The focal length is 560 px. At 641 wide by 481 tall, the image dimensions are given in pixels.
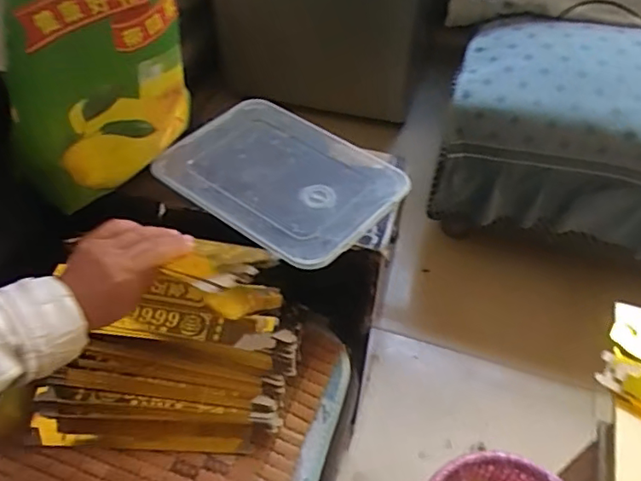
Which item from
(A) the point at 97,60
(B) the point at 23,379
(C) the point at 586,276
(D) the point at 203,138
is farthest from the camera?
(C) the point at 586,276

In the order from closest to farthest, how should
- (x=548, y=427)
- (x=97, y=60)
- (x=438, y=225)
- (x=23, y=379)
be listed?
(x=23, y=379) < (x=97, y=60) < (x=548, y=427) < (x=438, y=225)

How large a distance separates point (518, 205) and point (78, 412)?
33.83 inches

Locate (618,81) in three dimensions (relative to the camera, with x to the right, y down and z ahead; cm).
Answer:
(51.2, -27.3, 96.5)

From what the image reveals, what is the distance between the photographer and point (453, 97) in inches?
40.68

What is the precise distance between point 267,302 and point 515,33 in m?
0.758

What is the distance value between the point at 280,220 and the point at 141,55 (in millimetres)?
250

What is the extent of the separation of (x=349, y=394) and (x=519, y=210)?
562 millimetres

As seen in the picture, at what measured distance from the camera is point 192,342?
28.40 inches

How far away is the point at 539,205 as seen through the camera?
1099 mm

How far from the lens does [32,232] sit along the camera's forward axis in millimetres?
820

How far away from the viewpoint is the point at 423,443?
1.054 meters

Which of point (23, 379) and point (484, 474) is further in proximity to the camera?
point (484, 474)

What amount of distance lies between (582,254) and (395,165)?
0.607 m

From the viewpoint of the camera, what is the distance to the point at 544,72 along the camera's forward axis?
1012mm

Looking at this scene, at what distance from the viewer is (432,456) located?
1037mm

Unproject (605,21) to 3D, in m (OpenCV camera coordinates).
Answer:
(0.535, -0.410, 1.055)

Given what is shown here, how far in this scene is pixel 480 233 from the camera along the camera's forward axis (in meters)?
1.238

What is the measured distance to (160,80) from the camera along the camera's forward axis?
659 mm

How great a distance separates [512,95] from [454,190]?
232 mm

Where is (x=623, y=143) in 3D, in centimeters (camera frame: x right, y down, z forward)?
(51.5, -16.4, 95.5)

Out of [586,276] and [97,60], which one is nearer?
[97,60]

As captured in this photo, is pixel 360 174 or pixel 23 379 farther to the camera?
pixel 360 174
